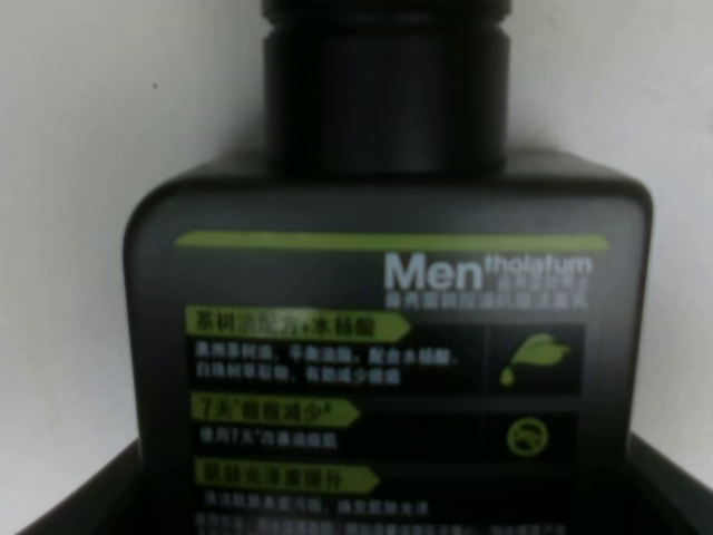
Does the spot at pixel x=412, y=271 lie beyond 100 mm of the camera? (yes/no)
no

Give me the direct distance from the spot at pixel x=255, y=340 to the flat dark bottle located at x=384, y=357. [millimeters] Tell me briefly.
Straight line: 14 mm.

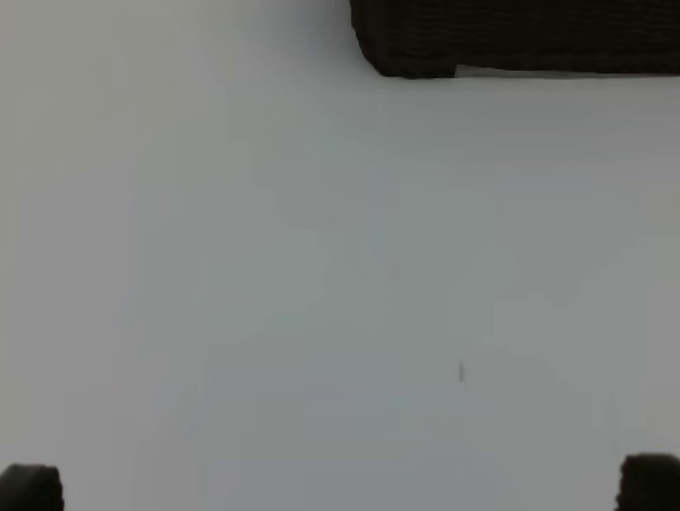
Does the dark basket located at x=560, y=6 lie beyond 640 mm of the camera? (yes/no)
no

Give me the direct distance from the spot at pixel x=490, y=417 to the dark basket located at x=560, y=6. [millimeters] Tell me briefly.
Straight line: 229 mm.

